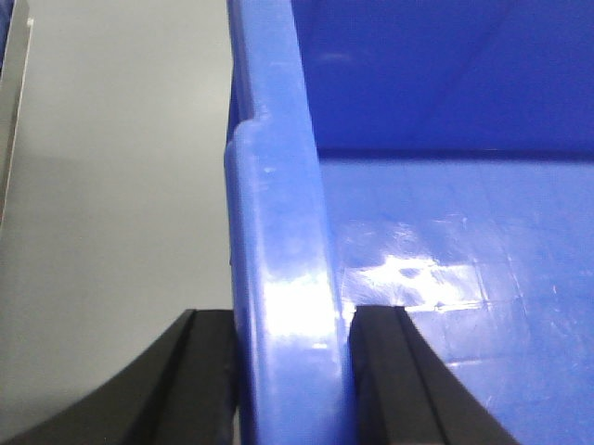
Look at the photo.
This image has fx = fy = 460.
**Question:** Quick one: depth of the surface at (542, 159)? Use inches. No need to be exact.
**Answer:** 14 inches.

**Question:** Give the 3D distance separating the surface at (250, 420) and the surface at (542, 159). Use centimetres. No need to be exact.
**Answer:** 35 centimetres.

